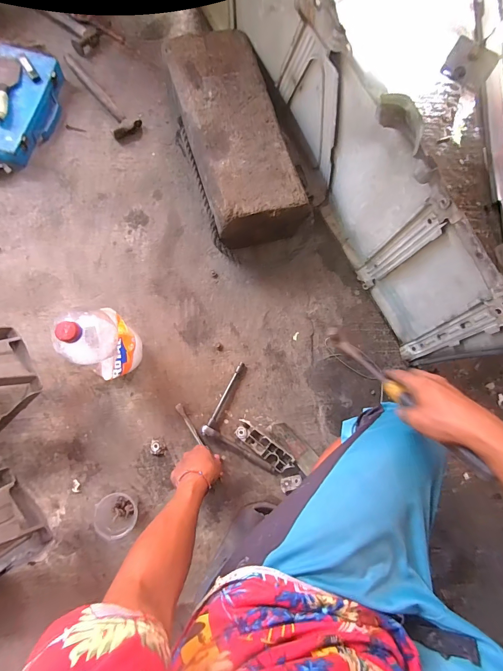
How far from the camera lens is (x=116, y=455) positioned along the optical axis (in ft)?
2.324

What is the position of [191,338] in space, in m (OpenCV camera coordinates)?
(-0.150, 0.009, 0.788)

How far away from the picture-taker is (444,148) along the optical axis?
3.386 ft

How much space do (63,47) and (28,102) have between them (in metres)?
0.264

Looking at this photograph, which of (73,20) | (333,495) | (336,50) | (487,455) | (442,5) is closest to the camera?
(487,455)

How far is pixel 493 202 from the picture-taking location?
0.993 m

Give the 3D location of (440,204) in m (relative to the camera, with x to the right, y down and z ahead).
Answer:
(0.296, -0.206, 0.497)

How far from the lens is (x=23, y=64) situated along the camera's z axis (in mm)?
889

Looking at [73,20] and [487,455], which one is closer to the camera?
[487,455]

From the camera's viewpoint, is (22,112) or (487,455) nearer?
(487,455)

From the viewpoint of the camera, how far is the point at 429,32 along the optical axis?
4.368 ft

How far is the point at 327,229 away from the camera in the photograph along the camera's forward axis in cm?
90.1

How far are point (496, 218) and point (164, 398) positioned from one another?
1117mm

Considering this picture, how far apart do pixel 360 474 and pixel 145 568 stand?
308mm

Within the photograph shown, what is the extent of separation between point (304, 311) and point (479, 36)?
1.328 metres

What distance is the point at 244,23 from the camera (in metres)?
0.848

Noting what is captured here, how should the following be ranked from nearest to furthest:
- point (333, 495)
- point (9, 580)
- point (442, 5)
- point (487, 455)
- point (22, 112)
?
point (487, 455)
point (333, 495)
point (9, 580)
point (22, 112)
point (442, 5)

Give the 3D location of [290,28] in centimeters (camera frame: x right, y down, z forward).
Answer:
(8.6, -67.2, 69.2)

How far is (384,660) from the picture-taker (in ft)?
1.278

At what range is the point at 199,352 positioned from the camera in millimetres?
782

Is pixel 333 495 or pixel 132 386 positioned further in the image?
pixel 132 386

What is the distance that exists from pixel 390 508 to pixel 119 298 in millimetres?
713

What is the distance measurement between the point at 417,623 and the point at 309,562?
0.641 feet
